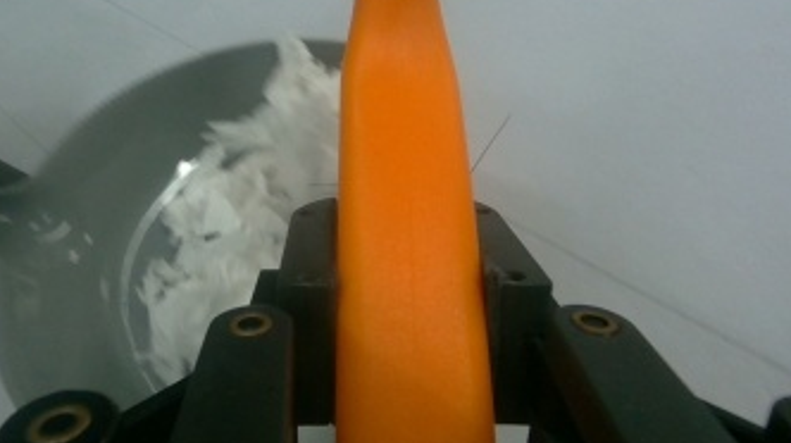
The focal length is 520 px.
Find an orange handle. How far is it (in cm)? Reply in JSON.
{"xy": [413, 389], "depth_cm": 7.3}
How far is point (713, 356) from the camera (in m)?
0.15
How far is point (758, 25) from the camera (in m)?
0.21
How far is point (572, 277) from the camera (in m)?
0.17
